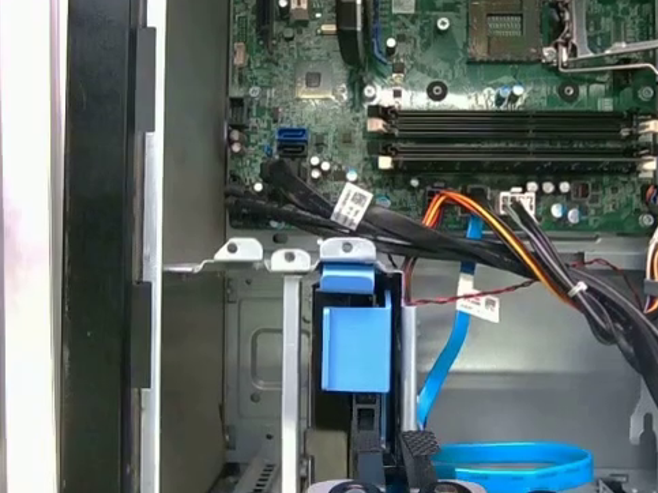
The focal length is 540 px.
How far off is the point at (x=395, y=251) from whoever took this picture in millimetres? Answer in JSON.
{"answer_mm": 253}

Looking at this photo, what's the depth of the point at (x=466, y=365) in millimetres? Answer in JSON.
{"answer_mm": 323}

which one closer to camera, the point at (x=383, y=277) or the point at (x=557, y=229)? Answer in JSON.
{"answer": "point at (x=383, y=277)"}

